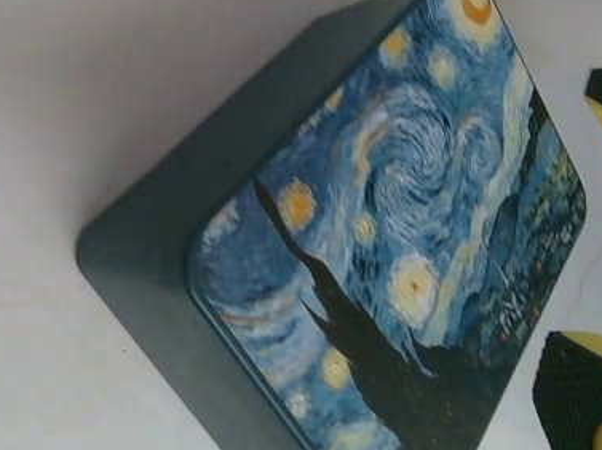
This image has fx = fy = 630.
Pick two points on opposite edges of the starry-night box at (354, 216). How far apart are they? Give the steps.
Physical size ~ 14.1 cm
Opposite edges: (240, 90), (505, 383)
Apparent size = sqrt((505 - 240)**2 + (383 - 90)**2) = 395 px
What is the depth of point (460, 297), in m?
0.21
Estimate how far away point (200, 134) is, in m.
0.23
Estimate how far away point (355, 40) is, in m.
0.21
